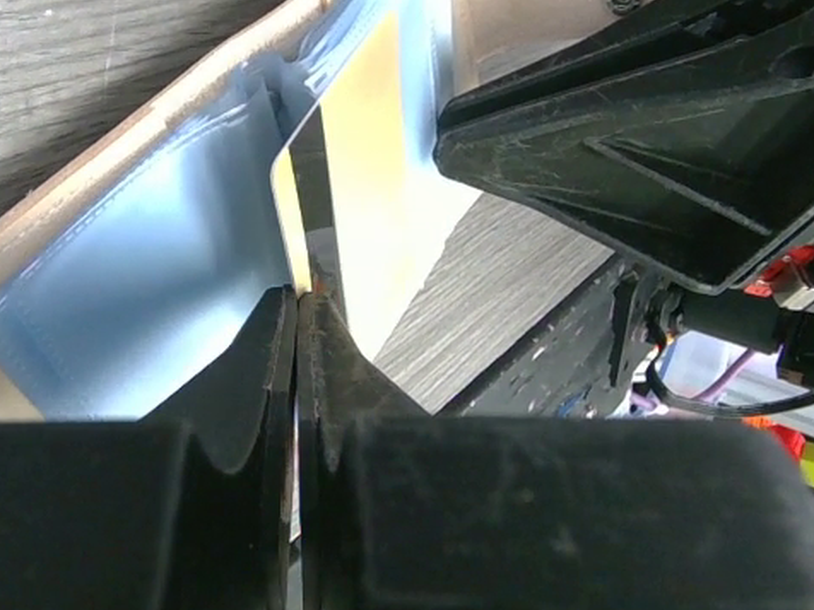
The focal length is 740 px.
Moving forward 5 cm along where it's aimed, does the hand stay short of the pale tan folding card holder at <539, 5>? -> Yes
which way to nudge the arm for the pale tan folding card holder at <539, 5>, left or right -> Right
